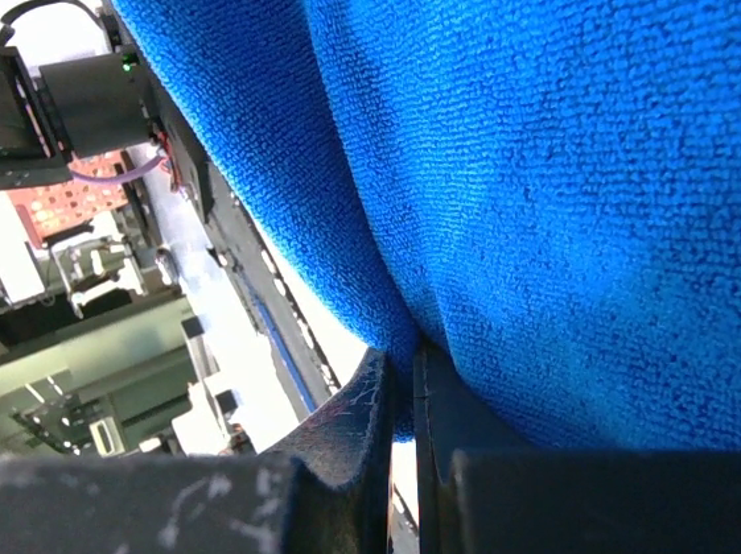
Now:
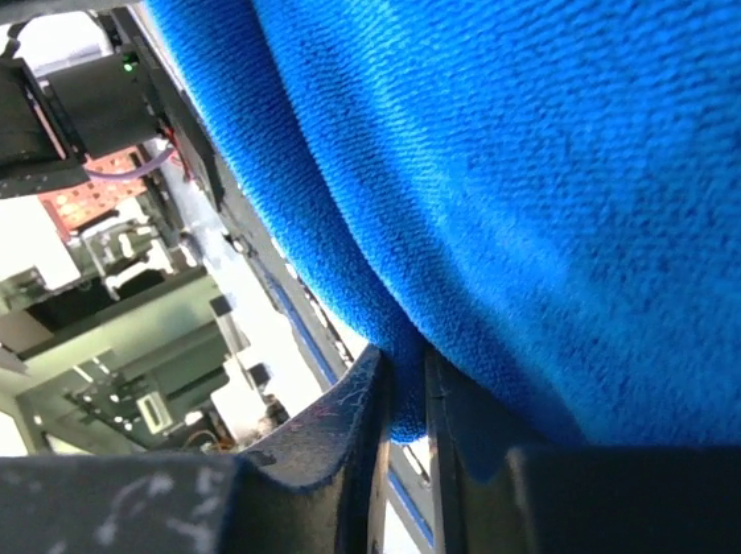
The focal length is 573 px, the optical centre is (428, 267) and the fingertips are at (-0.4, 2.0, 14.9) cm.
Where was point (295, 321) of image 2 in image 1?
[276, 341]
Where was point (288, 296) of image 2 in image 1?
[272, 315]
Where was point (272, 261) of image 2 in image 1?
[260, 277]
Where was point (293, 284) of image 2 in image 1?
[281, 301]
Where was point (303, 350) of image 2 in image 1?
[281, 373]
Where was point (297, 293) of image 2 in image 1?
[284, 311]
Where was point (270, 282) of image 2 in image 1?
[253, 300]
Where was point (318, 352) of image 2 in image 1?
[299, 377]
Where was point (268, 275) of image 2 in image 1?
[253, 291]
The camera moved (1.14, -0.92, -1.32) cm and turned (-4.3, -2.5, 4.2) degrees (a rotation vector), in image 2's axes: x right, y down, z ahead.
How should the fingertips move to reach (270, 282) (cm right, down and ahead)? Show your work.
Match in image 1: (253, 300)
Lens distortion: small
Without the rotation = (253, 300) rotated by (4.3, 2.5, -4.2) degrees = (282, 268)
Disparity in y = 268 − 282 = -14 px
Pixels from centre = 268 − 267 = 1 px
Depth = (focal length × move down − pixels from centre × move ahead) ÷ disparity = (573 × (-0.92) − 1 × (-1.32)) ÷ (-14) = (-527.16 − (-1.32)) ÷ (-14) = -525.84 ÷ (-14) = 37.6 cm
Right of the camera = (x − centre x) × depth ÷ focal length = (270 − 428) × 37.6 ÷ 573 = -10.4 cm
Down from the camera = (y − centre y) × depth ÷ focal length = (282 − 267) × 37.6 ÷ 573 = 1.0 cm
Offset = (right, down, depth) − fingertips = (-10.4, 1.0, 37.6) − (-0.4, 2.0, 14.9) = (-10.0, -1.0, 22.7) cm
Between the fingers? no
